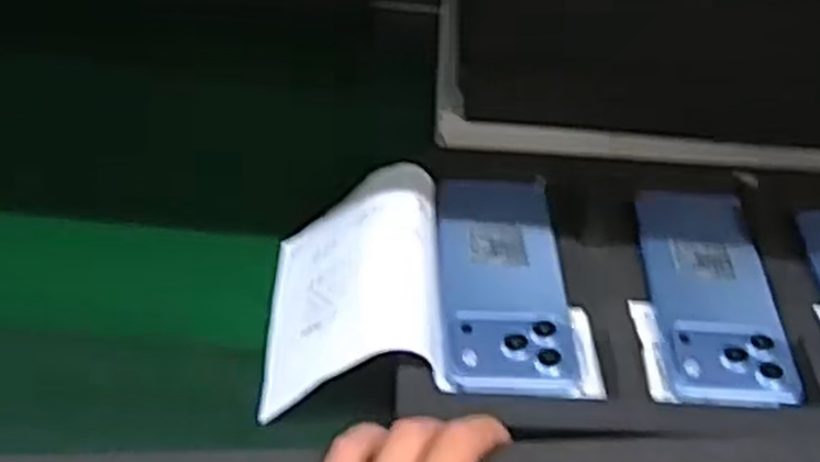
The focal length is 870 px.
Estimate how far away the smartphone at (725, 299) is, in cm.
53.6
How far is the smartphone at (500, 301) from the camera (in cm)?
53.4
